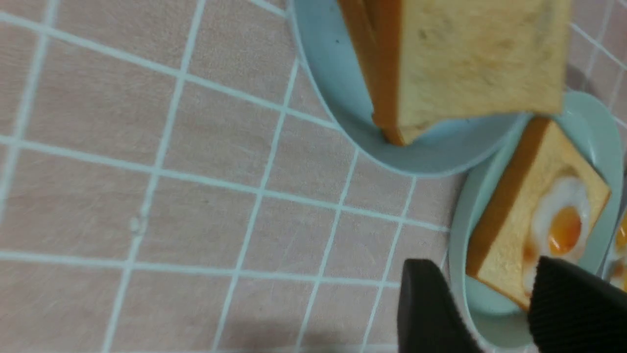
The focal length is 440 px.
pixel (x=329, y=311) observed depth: 0.284 meters.
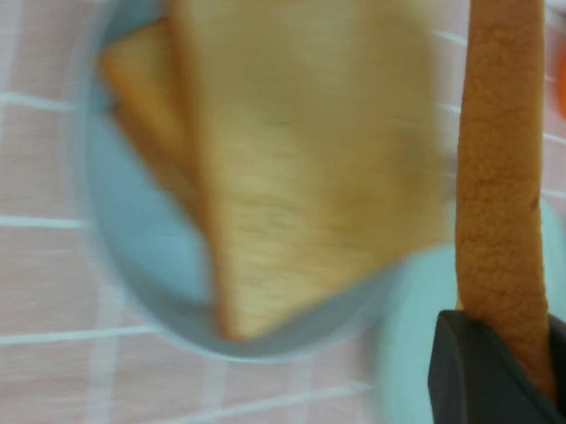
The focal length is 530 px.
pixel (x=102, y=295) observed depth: 0.229 meters.
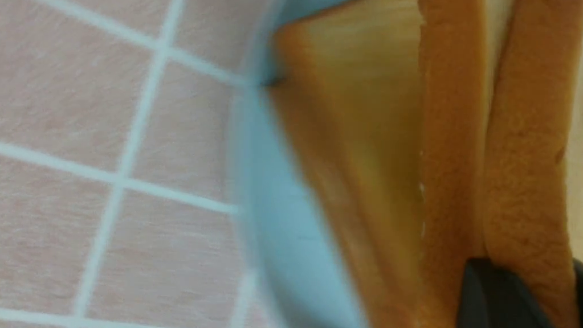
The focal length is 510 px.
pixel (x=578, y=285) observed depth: 0.098 meters.
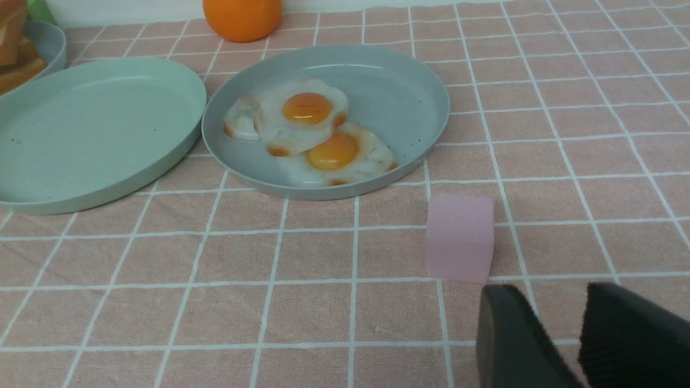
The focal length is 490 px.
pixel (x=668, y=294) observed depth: 0.255 meters.
